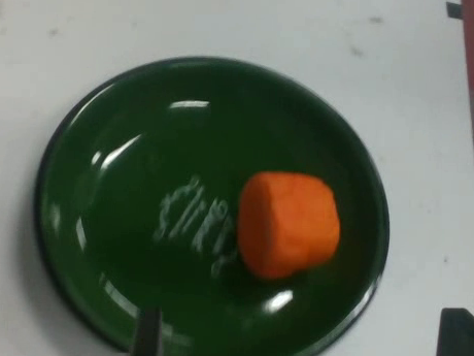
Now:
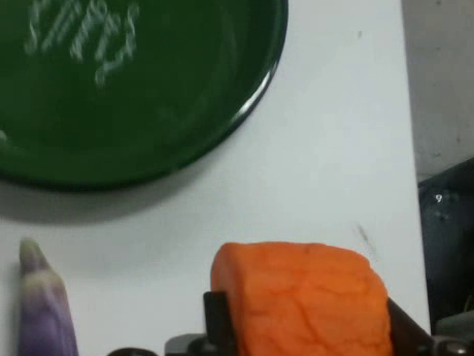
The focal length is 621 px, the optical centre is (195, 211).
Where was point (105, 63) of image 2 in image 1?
[221, 257]
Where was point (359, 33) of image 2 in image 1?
[445, 258]
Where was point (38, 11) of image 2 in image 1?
[169, 204]
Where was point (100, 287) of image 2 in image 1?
out of view
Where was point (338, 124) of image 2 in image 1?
[426, 339]
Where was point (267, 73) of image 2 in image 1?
[369, 288]
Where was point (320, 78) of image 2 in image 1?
[410, 295]
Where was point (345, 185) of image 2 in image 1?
out of view
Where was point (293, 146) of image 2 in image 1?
[384, 354]
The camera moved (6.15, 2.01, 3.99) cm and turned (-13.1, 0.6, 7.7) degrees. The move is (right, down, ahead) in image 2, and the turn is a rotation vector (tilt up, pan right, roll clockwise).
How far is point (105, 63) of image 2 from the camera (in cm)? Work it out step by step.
Match in image 1: (221, 257)
Lens distortion: small
Without the rotation = (221, 257) rotated by (13.1, -0.6, -7.7) degrees = (211, 111)
Shift in x = 211 − 105 = 106 px
Pixels from centre = 211 − 195 = 16 px
Depth = (focal length × move right − pixels from centre × move ahead) ÷ shift = (621 × 6.15 − 16 × 3.99) ÷ 106 = (3819.15 − 63.84) ÷ 106 = 3755.31 ÷ 106 = 35.4 cm
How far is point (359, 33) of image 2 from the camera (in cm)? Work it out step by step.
Match in image 1: (445, 258)
Lens distortion: small
Without the rotation = (445, 258) rotated by (13.1, -0.6, -7.7) degrees = (436, 82)
Shift in x = 436 − 359 = 77 px
Pixels from centre = 436 − 195 = 241 px
Depth = (focal length × move right − pixels from centre × move ahead) ÷ shift = (621 × 6.15 − 241 × 3.99) ÷ 77 = (3819.15 − 961.59) ÷ 77 = 2857.56 ÷ 77 = 37.1 cm
